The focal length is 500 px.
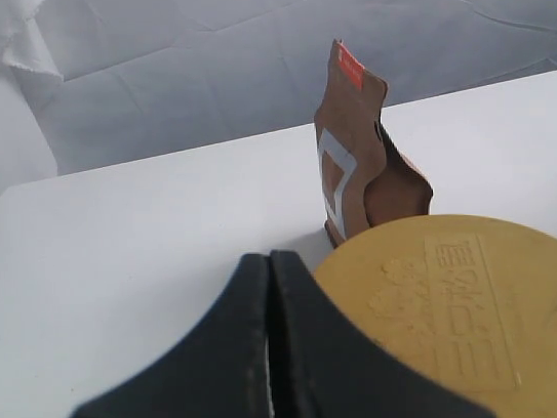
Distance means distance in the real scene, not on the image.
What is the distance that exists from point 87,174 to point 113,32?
232mm

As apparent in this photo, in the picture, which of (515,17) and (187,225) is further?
(515,17)

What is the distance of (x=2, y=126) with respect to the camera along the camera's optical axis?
2.507ft

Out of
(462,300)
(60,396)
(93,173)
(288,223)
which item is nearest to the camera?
(462,300)

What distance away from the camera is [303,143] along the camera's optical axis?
2.000ft

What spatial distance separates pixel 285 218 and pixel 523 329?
33.8 centimetres

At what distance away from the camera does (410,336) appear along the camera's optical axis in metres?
0.172

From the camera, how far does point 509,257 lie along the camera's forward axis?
18.8cm

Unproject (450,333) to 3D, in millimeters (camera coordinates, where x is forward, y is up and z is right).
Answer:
(168, -40, 55)

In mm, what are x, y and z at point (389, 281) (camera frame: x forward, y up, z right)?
(193, -27, 41)

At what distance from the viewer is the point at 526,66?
2.753 feet

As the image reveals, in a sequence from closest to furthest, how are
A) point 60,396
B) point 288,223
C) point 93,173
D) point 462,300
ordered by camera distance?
point 462,300 < point 60,396 < point 288,223 < point 93,173

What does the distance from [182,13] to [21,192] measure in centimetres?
34.2

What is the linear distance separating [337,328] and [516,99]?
22.78 inches

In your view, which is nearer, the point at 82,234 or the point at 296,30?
the point at 82,234

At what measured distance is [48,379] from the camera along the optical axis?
392 millimetres

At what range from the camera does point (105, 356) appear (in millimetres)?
398

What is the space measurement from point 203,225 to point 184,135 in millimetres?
379

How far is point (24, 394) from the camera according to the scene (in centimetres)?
38.5

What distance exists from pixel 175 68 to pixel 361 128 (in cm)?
54.2

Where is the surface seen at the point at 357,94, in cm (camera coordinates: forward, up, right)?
(31.7, 7.2, 5.0)

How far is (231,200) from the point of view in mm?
541

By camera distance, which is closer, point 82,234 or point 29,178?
point 82,234
